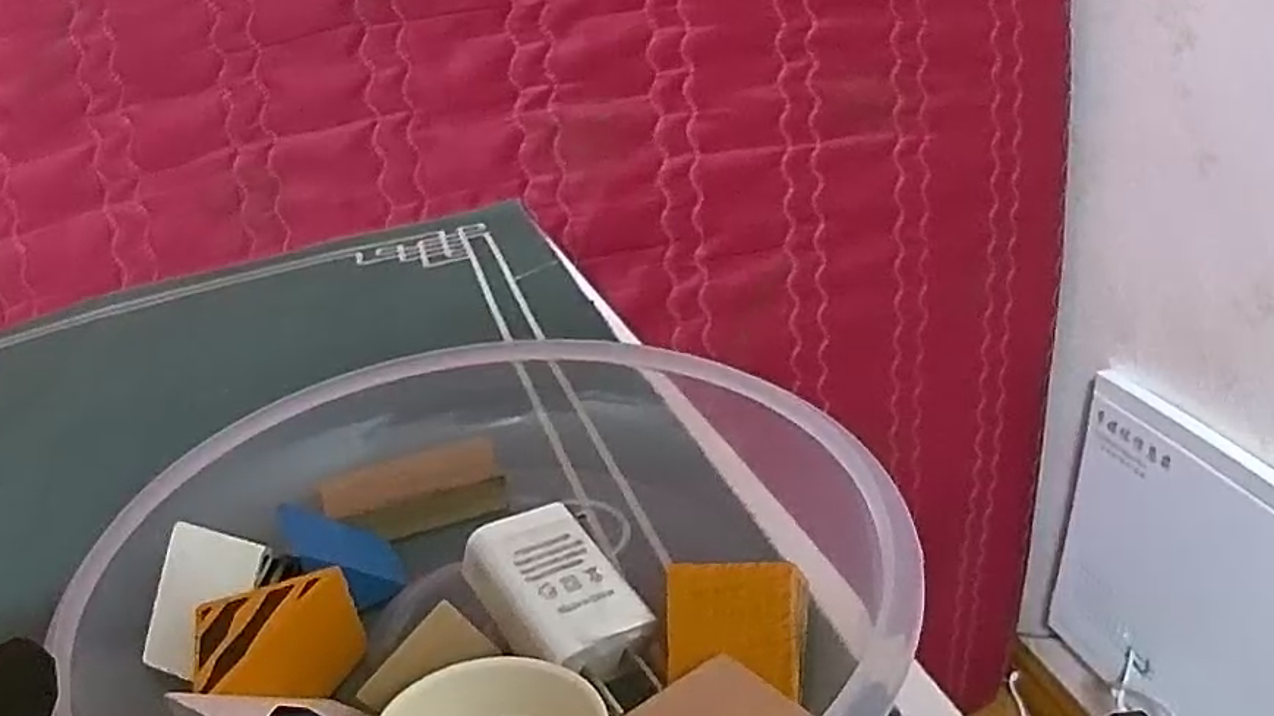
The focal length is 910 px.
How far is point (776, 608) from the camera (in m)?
0.21
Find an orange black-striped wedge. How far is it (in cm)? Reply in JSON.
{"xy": [277, 631], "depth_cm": 19.7}
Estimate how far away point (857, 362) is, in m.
0.77
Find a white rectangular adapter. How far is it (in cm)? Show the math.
Position in the image: (555, 580)
Endpoints: (497, 520), (615, 676)
Size in the image = √((615 - 497)² + (676 - 520)²) = 196 px
True size ≈ 4.8 cm
Depth = focal length × true size / size in the image = 910 × 4.8 / 196 = 22.3 cm
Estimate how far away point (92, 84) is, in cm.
46.5
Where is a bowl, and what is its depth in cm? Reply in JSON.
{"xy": [850, 519], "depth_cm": 23.7}
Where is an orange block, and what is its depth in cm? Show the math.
Position in the image: (731, 621)
Endpoints: (664, 621), (806, 633)
Size in the image = √((806 - 664)² + (633 - 621)²) = 143 px
True size ≈ 3.3 cm
Depth = focal length × true size / size in the image = 910 × 3.3 / 143 = 21.0 cm
